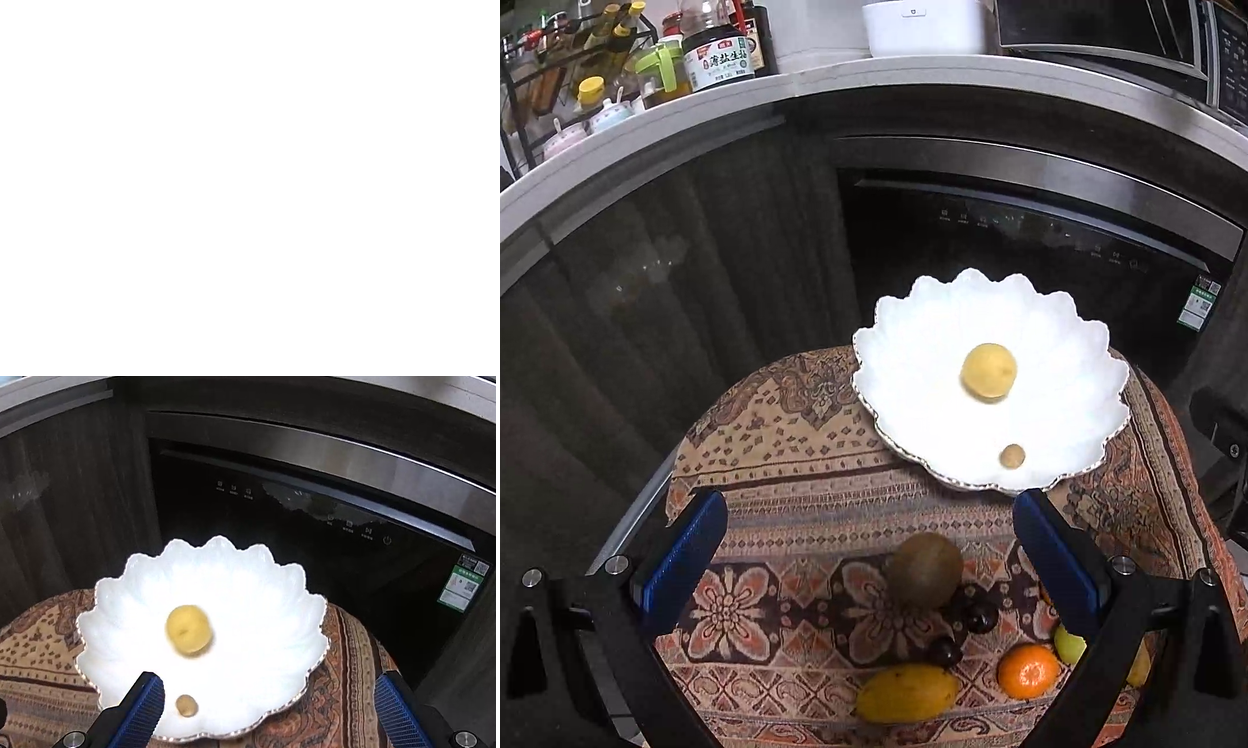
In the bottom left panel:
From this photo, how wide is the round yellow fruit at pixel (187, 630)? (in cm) 5.1
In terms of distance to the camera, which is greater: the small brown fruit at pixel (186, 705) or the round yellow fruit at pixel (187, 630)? round yellow fruit
